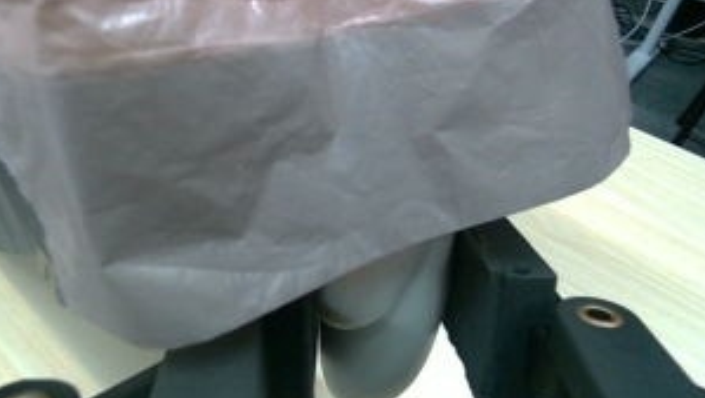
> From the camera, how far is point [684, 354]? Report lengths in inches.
Approximately 13.0 inches.
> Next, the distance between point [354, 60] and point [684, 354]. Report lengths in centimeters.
~35.9 centimeters
